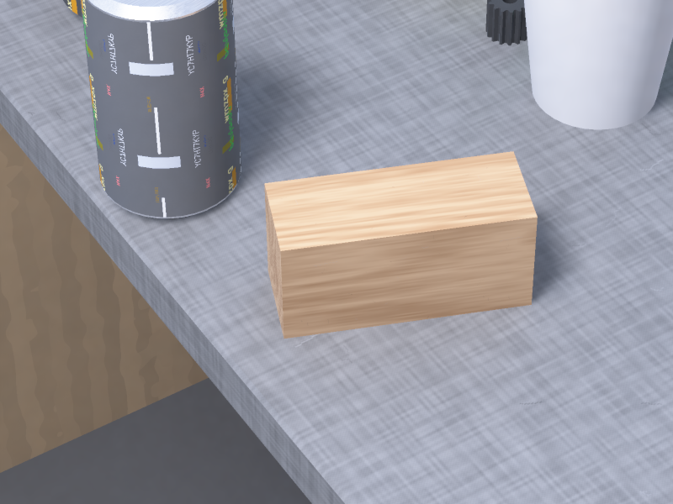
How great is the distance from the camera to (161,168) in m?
1.026

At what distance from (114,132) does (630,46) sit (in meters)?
0.240

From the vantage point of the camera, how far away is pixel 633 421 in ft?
3.149

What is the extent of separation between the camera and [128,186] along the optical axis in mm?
1040

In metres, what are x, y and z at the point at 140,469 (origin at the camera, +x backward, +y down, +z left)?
(-2.149, 0.204, 0.184)

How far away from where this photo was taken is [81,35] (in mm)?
1152

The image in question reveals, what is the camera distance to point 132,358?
2154 millimetres

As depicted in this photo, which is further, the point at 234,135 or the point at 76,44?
the point at 76,44

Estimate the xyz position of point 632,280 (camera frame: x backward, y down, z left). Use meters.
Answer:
(-1.021, 0.013, -0.131)

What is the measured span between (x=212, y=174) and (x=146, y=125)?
0.045m

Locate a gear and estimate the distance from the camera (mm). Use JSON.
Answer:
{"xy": [506, 21], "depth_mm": 1135}

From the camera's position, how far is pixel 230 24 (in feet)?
3.286

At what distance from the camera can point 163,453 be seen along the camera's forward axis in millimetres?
2163

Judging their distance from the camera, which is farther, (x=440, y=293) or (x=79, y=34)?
(x=79, y=34)

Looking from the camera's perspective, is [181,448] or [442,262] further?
[181,448]

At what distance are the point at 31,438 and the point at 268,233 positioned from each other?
118.4 centimetres

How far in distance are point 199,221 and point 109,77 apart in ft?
0.291

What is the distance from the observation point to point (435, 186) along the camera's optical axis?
989mm
